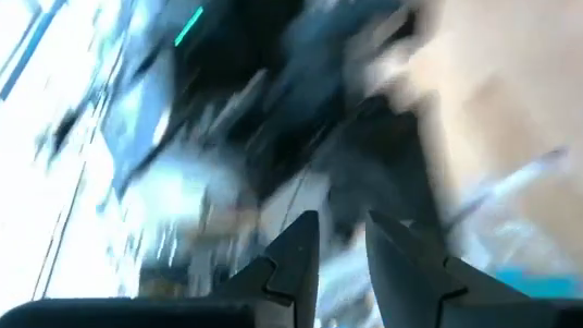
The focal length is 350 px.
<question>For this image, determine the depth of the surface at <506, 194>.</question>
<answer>28.3 cm</answer>
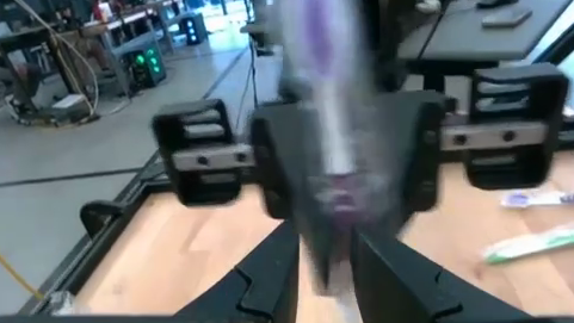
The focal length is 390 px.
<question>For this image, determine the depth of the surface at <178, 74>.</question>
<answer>510.6 cm</answer>
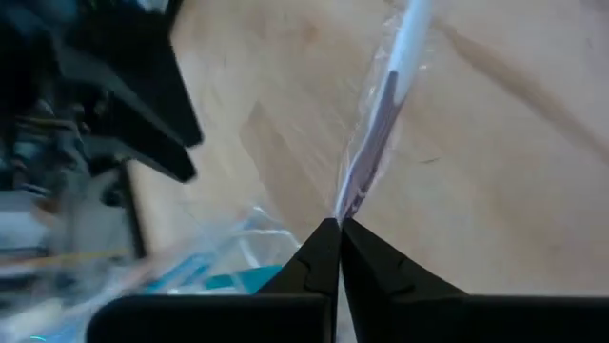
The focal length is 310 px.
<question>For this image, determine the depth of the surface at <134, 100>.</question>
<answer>16.4 cm</answer>
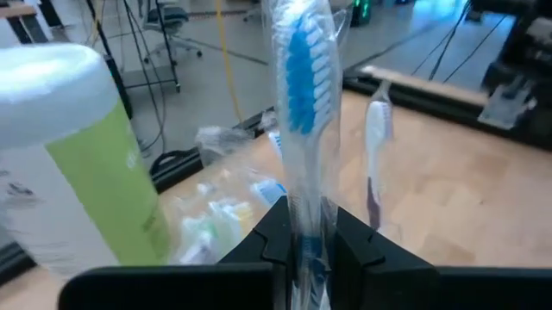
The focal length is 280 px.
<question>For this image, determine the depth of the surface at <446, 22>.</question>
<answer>467.2 cm</answer>
